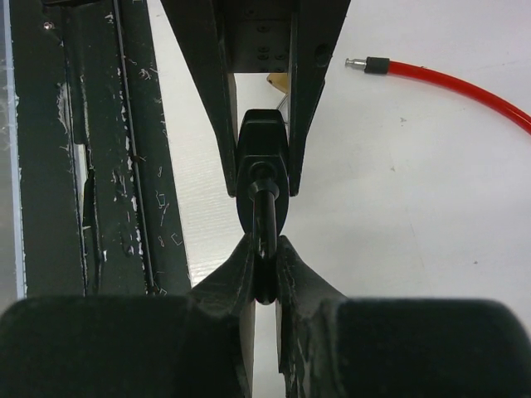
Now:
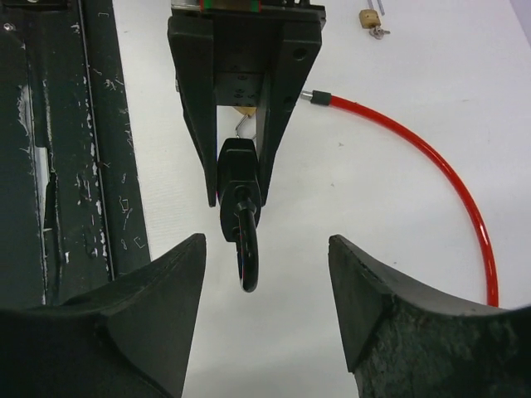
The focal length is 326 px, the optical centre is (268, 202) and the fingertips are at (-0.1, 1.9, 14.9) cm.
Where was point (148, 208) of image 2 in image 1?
[183, 203]
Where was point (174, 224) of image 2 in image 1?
[210, 219]
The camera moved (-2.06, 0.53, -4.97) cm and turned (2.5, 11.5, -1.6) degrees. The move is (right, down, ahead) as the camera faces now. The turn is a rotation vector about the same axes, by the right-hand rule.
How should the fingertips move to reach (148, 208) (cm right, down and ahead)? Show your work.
In image 1: (183, 203)
Lens distortion: small
Corrected for the turn = (183, 203) rotated by (-2.5, -11.5, 1.6) degrees = (108, 214)
Disparity in x = 108 - 148 = -40 px
Pixels from centre = 108 - 268 = -160 px
Depth = (focal length * move right - pixels from centre * move ahead) / disparity = (326 * (-2.06) - (-160) * (-4.97)) / (-40) = (-671.56 - 795.2) / (-40) = -1466.76 / (-40) = 36.7 cm
Right of the camera = (x - centre x) * depth / focal length = (148 - 268) * 36.7 / 326 = -13.5 cm
Down from the camera = (y - centre y) * depth / focal length = (208 - 202) * 36.7 / 326 = 0.7 cm
From the fingertips = (right, down, depth) - fingertips = (-13.5, 0.7, 36.7) - (-0.1, 1.9, 14.9) = (-13.4, -1.2, 21.8) cm
Between the fingers? no
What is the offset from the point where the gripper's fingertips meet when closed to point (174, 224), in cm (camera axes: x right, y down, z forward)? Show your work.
In image 1: (210, 219)
Lens distortion: small
Corrected for the turn = (210, 219) rotated by (-2.5, -11.5, 1.6) degrees = (138, 232)
Disparity in x = 138 - 174 = -36 px
Pixels from centre = 138 - 268 = -130 px
Depth = (focal length * move right - pixels from centre * move ahead) / disparity = (326 * (-2.06) - (-130) * (-4.97)) / (-36) = (-671.56 - 646.1) / (-36) = -1317.66 / (-36) = 36.6 cm
Right of the camera = (x - centre x) * depth / focal length = (174 - 268) * 36.6 / 326 = -10.6 cm
Down from the camera = (y - centre y) * depth / focal length = (224 - 202) * 36.6 / 326 = 2.5 cm
From the fingertips = (right, down, depth) - fingertips = (-10.6, 2.5, 36.6) - (-0.1, 1.9, 14.9) = (-10.5, 0.6, 21.7) cm
Between the fingers? no
